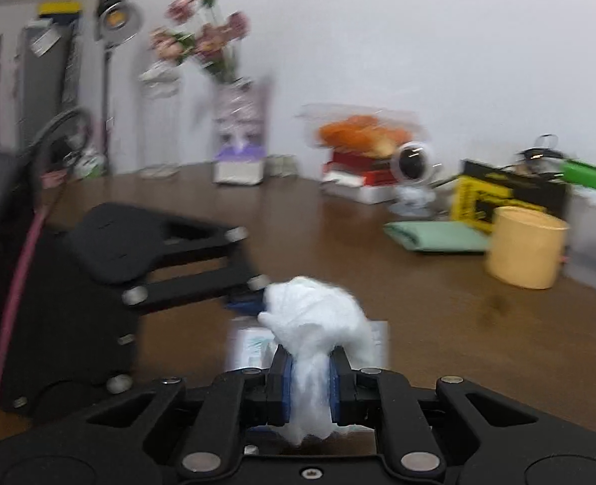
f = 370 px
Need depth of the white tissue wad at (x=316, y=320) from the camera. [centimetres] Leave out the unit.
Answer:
14
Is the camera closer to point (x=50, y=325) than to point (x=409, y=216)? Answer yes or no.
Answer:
yes
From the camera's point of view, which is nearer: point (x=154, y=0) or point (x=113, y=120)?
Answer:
point (x=154, y=0)
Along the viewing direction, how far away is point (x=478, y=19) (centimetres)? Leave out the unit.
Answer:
57
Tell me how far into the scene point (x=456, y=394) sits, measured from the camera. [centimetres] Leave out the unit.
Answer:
8
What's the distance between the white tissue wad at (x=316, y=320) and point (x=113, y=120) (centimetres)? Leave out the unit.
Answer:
232
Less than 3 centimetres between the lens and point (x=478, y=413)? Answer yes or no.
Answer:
no
